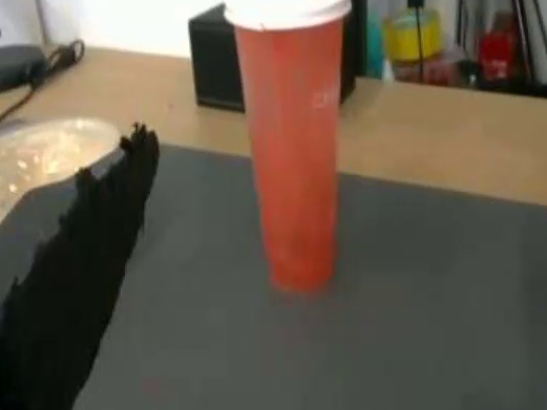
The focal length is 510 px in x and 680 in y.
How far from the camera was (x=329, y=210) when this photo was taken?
1.296 feet

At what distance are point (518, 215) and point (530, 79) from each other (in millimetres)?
2232

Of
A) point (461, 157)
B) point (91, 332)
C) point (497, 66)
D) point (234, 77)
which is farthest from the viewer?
point (497, 66)

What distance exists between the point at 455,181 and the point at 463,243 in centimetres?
9.4

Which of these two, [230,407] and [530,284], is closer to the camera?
[230,407]

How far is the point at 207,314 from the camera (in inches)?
16.38

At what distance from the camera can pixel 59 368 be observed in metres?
0.087

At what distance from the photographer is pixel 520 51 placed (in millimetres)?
2392

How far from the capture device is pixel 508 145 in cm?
56.8

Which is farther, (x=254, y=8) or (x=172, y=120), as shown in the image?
(x=172, y=120)

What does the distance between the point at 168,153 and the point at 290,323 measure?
29.2 cm

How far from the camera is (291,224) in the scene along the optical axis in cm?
39.0

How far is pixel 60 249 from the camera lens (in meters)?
0.086

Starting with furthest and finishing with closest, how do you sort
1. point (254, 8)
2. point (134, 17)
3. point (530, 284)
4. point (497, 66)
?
1. point (497, 66)
2. point (134, 17)
3. point (530, 284)
4. point (254, 8)

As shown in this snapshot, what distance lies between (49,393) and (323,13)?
271 mm

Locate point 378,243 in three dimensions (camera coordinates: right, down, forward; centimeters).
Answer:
(9.5, 2.6, 45.6)

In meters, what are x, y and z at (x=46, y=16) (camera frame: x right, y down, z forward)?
(-0.454, -0.288, 1.060)

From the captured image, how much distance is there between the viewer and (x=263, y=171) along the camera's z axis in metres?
0.383

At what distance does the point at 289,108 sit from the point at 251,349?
0.136 metres

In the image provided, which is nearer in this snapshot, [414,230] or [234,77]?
[414,230]

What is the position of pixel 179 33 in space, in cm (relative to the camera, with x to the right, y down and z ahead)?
(-16.5, -23.0, 90.9)

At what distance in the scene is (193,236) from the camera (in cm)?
49.5

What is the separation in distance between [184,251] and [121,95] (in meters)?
0.382
